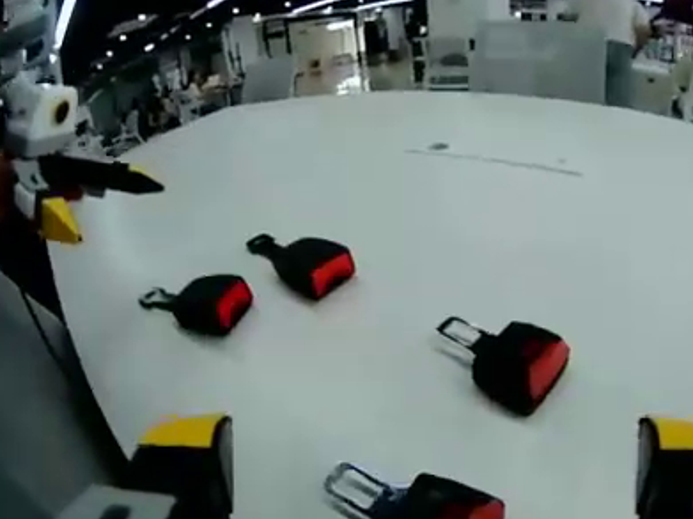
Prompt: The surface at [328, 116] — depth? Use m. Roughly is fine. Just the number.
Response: 1.04

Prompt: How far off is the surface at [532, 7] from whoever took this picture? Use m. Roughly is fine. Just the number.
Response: 4.70

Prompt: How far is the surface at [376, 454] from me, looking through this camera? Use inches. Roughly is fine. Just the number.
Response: 8

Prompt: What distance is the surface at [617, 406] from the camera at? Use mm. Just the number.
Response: 172

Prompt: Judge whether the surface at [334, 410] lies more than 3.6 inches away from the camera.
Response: Yes.

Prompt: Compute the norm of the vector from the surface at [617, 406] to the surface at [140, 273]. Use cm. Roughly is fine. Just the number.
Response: 51

